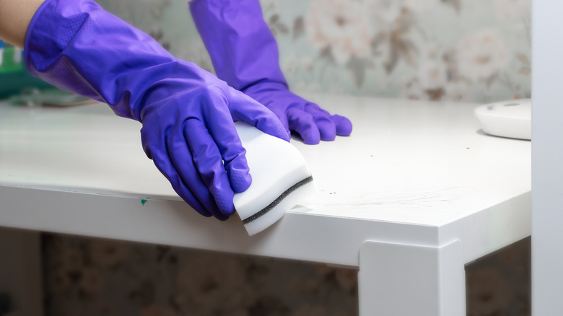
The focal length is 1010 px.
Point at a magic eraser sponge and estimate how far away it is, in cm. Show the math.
Pixel: (271, 180)
Edges: (269, 226), (272, 136)
Apparent span = sqrt((272 - 269)^2 + (226 - 136)^2) = 90 px
Actual span ≈ 9.4 cm
Depth = focal length * actual span / apparent span = 1010 * 9.4 / 90 = 105.5 cm
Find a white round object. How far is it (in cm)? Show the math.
Pixel: (507, 118)
Edges: (475, 114), (531, 120)
Apparent span = sqrt((531 - 475)^2 + (120 - 114)^2) = 56 px
Actual span ≈ 7.8 cm
Depth = focal length * actual span / apparent span = 1010 * 7.8 / 56 = 140.7 cm
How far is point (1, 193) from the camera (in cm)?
121.6
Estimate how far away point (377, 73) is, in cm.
174.0
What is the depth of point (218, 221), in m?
1.101
